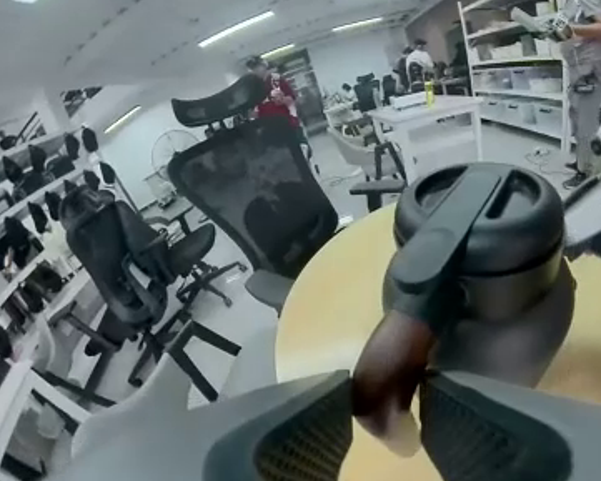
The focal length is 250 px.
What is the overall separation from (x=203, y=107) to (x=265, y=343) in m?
0.81

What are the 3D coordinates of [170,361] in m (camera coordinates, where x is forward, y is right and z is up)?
(0.651, -0.367, -0.316)

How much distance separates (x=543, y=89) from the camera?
1.64 m

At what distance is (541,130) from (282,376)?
11.187ft

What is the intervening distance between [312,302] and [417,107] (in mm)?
1561

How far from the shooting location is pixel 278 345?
36.8cm

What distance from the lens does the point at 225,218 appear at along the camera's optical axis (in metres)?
0.89

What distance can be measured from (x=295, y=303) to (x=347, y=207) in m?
2.24

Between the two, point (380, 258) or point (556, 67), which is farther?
point (556, 67)

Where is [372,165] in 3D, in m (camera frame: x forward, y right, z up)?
(1.588, 0.454, 0.506)

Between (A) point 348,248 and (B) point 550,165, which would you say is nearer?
(A) point 348,248

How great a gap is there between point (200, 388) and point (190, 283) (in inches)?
61.45

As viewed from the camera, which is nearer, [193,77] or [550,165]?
[550,165]

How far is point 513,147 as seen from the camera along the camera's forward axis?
205.8 cm

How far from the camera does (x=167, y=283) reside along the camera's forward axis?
5.732 feet

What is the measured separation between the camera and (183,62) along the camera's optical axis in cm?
470.4

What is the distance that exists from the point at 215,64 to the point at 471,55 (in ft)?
16.84

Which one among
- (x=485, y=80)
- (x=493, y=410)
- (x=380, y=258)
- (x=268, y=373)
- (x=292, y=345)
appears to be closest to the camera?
(x=493, y=410)

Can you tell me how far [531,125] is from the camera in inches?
78.48

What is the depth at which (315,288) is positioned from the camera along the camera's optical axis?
429 millimetres

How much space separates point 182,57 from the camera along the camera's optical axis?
450.9 cm

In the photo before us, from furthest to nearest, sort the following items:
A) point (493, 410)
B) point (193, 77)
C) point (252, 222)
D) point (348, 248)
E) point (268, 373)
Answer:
point (193, 77)
point (252, 222)
point (268, 373)
point (348, 248)
point (493, 410)

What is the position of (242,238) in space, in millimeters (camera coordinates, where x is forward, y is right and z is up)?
(911, -203, 6)
